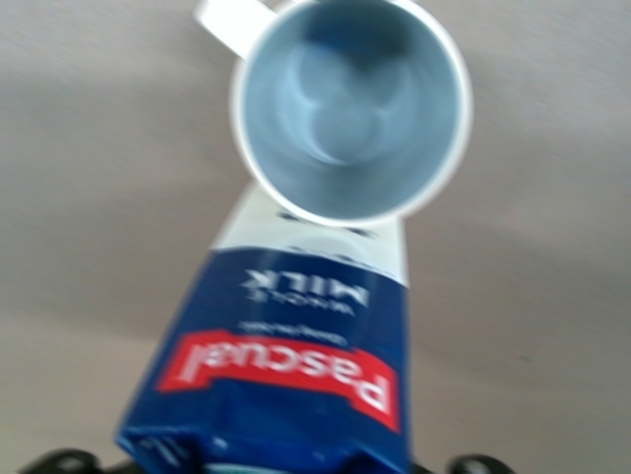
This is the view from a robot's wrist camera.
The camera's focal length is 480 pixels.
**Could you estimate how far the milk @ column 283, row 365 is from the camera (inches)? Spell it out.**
Four inches

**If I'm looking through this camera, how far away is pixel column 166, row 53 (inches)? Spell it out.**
Ten inches

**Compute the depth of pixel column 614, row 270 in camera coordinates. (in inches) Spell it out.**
Eleven inches

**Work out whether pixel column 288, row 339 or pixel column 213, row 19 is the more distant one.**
Pixel column 213, row 19

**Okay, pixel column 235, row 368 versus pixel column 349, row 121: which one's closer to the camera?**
Pixel column 235, row 368

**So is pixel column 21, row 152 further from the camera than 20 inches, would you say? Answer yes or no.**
No

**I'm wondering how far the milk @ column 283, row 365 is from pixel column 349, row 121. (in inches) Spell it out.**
Seven inches

